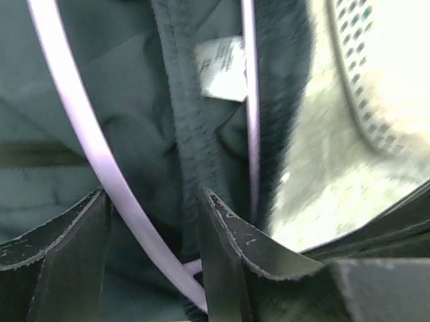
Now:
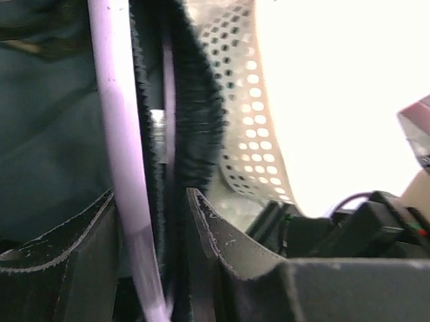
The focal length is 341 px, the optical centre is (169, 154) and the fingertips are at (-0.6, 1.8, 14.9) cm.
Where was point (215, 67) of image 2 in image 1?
out of view
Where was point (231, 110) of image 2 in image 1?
[368, 44]
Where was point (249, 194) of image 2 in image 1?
[399, 150]
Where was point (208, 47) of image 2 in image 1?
out of view
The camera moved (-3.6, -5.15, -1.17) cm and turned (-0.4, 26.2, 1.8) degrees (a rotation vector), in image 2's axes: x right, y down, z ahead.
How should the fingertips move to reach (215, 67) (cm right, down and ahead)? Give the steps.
Same point in image 1: out of view, so can't triangulate
Depth by eye ~ 31.6 cm
Right of the camera = (x - centre x) * depth / focal length = (215 - 169) * 31.6 / 341 = 4.3 cm
Down from the camera = (y - centre y) * depth / focal length = (67 - 154) * 31.6 / 341 = -8.1 cm
From the fingertips = (right, down, depth) - fingertips = (4.3, -8.1, 31.6) - (-0.6, 1.8, 14.9) = (4.9, -9.9, 16.7) cm
Between the fingers? no
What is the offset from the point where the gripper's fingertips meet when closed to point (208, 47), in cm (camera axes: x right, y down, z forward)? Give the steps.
Same point in image 1: out of view, so can't triangulate
Depth by eye ~ 32.1 cm
Right of the camera = (x - centre x) * depth / focal length = (208 - 169) * 32.1 / 341 = 3.7 cm
Down from the camera = (y - centre y) * depth / focal length = (47 - 154) * 32.1 / 341 = -10.1 cm
From the fingertips = (right, down, depth) - fingertips = (3.7, -10.1, 32.1) - (-0.6, 1.8, 14.9) = (4.3, -11.9, 17.2) cm
Between the fingers? no
